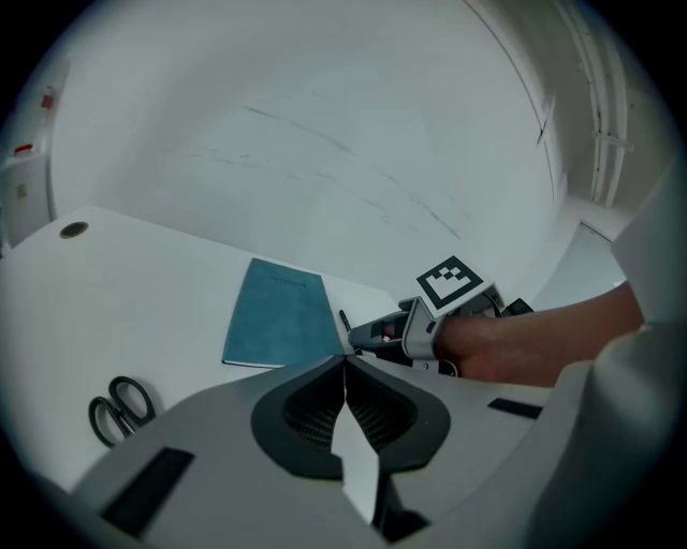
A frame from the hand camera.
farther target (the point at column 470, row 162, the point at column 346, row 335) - the point at column 470, row 162
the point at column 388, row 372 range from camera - 3.2 inches
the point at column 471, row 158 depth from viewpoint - 19.2 inches
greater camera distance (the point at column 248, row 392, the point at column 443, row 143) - the point at column 443, row 143
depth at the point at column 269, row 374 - 2.8 inches
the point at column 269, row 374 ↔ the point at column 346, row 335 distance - 8.1 inches
